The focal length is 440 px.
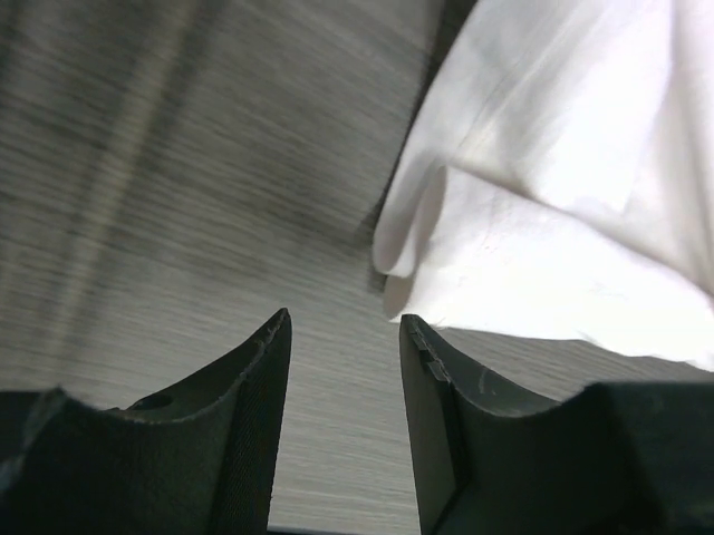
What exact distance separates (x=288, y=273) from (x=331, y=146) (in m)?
0.050

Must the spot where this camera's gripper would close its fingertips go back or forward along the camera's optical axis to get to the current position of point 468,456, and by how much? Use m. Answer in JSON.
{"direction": "back", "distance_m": 0.084}

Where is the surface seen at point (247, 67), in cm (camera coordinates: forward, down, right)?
(13.0, -6.0, -3.3)

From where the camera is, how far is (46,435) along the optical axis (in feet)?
0.110

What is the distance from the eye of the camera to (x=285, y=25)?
12.7 cm

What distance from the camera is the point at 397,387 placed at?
0.206m

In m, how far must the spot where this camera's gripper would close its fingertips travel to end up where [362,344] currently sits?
0.042

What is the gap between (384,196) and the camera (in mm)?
159

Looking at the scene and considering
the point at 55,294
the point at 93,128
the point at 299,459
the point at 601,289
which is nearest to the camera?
the point at 93,128

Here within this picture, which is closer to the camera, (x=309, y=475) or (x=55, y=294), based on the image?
(x=55, y=294)

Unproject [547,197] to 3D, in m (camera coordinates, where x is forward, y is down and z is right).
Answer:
(0.154, -0.026, 0.067)

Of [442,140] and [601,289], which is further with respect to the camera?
[601,289]

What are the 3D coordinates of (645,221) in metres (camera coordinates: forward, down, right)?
(0.186, -0.021, 0.123)

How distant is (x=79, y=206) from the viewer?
0.448 ft

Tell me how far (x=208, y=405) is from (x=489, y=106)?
0.122 metres

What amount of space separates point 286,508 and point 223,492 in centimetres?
18.5

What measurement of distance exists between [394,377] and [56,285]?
0.138 m

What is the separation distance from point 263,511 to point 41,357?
11.2 centimetres

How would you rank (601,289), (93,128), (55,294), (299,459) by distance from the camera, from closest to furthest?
(93,128)
(55,294)
(601,289)
(299,459)

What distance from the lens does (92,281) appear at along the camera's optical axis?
0.148 m

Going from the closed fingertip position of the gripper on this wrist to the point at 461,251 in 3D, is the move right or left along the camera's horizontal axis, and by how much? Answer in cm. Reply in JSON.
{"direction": "right", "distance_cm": 3.8}

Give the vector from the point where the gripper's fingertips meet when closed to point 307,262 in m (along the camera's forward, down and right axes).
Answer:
(0.015, -0.021, -0.016)

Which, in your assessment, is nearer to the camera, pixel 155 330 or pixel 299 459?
pixel 155 330

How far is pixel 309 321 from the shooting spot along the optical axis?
177 mm

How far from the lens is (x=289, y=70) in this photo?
5.22 inches

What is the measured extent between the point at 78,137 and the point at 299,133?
0.214ft

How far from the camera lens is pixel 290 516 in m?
0.233
